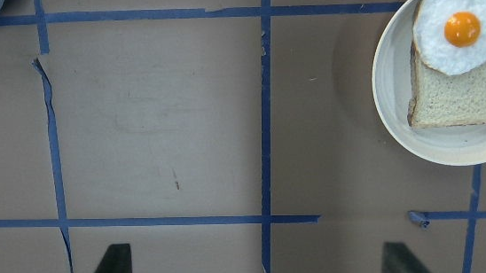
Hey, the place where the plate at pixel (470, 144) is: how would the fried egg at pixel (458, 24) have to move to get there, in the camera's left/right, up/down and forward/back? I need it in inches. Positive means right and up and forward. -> [1.6, -4.9, 2.0]
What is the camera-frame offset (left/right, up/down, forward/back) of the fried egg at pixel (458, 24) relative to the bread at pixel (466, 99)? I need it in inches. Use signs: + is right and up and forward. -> [-1.0, 2.9, -1.2]
